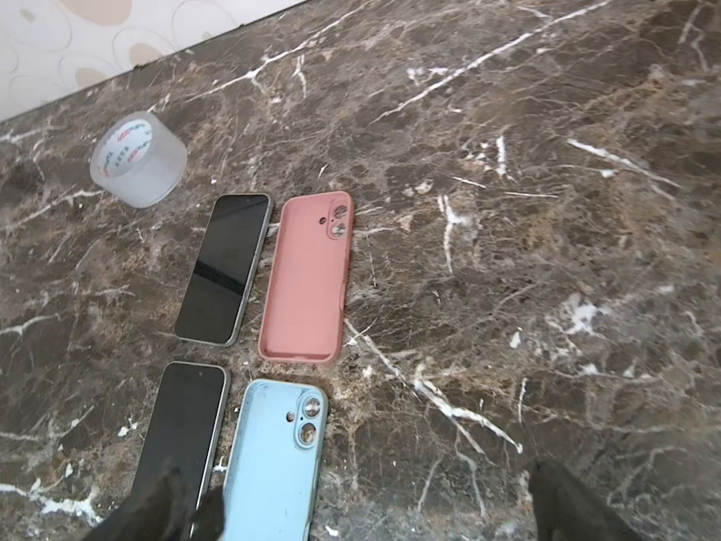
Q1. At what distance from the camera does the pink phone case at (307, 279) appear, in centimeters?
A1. 35.2

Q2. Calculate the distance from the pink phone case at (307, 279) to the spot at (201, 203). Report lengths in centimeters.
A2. 17.4

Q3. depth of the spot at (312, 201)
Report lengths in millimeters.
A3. 378

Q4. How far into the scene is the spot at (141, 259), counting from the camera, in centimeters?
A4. 43.3

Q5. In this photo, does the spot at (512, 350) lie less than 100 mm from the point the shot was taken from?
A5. no

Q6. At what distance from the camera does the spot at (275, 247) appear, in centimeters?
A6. 38.1

